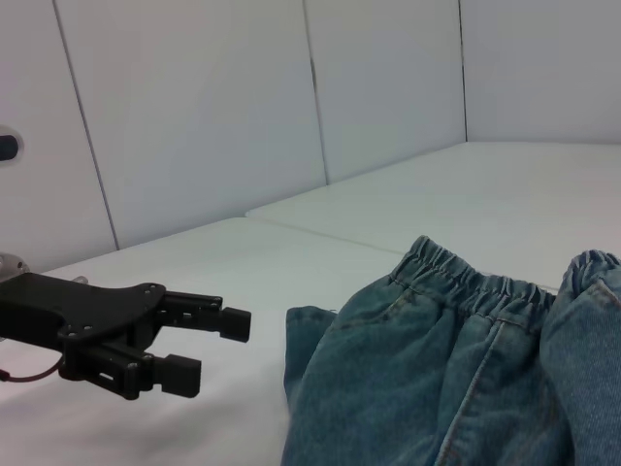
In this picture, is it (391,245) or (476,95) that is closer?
(391,245)

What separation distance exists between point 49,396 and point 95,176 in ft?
1.40

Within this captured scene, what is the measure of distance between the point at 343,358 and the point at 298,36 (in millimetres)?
737

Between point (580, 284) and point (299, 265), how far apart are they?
38.9 cm

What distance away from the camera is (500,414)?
0.30 meters

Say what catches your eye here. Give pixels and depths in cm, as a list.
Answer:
- shorts (457, 379): 33.2 cm

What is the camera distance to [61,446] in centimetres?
41.0

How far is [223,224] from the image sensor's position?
91.1cm

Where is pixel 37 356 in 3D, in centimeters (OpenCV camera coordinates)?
(-25.8, 11.3, 54.9)

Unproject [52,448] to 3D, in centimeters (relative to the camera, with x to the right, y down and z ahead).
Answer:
(-18.1, 14.8, 40.9)

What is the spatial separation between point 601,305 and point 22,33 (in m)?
0.74

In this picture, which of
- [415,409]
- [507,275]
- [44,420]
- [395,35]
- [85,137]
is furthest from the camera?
[395,35]

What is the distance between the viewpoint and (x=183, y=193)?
0.91 meters

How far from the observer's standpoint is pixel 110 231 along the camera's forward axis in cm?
85.8

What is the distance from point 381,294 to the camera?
0.43m

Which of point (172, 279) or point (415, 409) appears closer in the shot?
point (415, 409)

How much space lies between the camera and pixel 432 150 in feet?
4.00

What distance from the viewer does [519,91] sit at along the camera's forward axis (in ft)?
3.78
